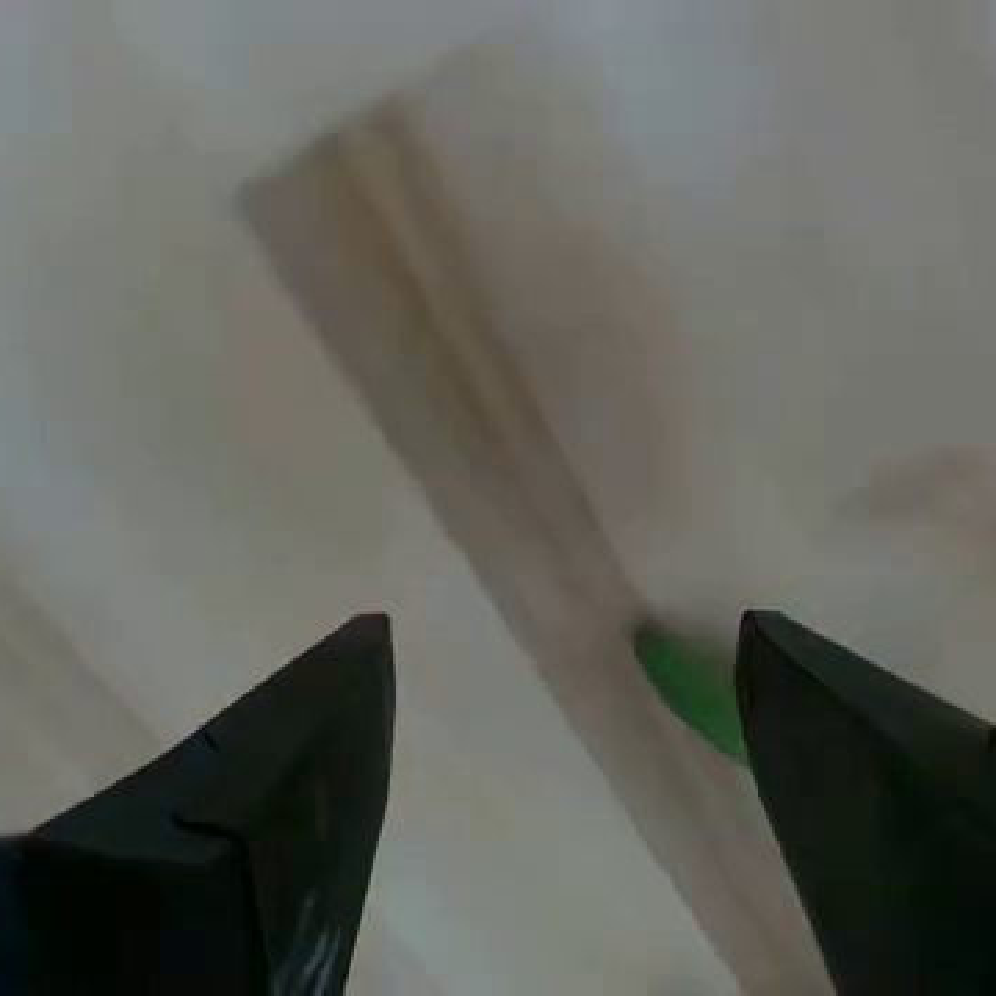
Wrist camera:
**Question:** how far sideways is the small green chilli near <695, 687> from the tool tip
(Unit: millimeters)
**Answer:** 22 mm to the right

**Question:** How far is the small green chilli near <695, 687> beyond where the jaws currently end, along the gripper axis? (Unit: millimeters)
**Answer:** 22 mm

